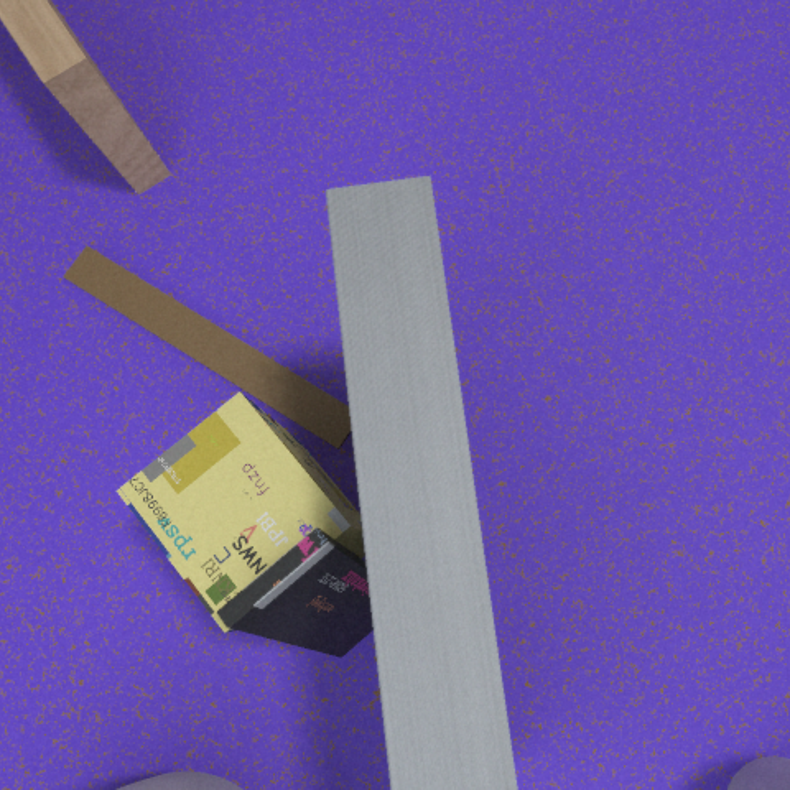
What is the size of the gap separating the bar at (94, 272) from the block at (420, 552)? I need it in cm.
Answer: about 2 centimetres
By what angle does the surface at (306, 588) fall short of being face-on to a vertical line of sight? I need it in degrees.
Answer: about 78°
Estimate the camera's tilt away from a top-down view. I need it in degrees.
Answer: about 14°
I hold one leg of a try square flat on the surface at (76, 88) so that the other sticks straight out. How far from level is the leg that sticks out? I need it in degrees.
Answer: about 0°
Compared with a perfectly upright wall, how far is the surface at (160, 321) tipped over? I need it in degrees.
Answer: about 90°
